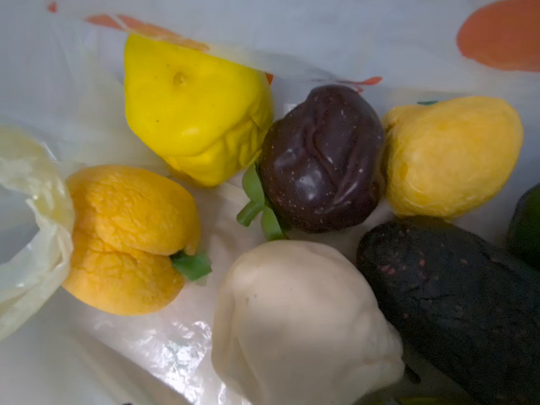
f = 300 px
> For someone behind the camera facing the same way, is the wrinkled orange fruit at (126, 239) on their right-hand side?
No
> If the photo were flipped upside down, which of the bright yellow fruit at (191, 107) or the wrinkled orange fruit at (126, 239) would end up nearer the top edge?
The wrinkled orange fruit
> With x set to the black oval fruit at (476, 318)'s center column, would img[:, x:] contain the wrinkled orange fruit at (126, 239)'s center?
No
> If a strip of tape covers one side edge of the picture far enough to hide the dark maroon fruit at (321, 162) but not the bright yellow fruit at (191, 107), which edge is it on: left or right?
Right
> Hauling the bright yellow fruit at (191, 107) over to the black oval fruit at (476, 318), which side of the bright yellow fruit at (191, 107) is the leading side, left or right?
Right
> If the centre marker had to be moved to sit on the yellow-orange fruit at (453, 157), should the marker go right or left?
Right
